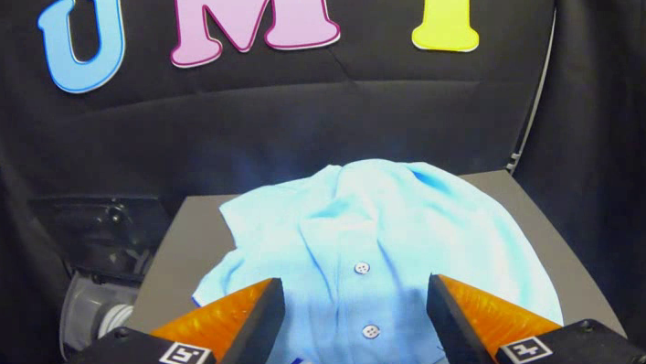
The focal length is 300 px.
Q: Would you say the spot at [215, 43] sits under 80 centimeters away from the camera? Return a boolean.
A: true
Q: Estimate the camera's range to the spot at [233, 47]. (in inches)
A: Depth: 20.0 inches.
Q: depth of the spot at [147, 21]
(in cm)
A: Roughly 45.3 centimeters.
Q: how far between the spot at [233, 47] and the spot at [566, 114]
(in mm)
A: Close to 750 millimeters.
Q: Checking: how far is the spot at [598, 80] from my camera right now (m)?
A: 0.395 meters.
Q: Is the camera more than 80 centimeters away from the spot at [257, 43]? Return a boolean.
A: false
